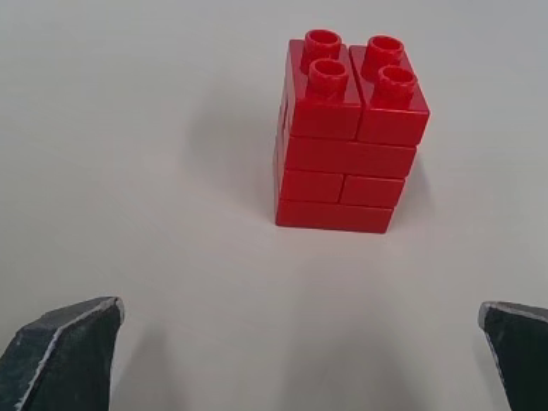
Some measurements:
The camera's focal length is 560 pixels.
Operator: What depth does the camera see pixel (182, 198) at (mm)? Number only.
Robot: 153
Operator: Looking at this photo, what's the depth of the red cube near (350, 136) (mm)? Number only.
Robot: 134
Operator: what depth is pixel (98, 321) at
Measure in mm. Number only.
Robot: 84
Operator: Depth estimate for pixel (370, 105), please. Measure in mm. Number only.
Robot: 131
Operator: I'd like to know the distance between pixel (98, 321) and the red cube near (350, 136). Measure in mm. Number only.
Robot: 75
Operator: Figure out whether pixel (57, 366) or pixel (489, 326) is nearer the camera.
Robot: pixel (57, 366)
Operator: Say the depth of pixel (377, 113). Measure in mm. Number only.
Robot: 131
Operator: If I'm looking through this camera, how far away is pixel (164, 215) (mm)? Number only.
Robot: 147
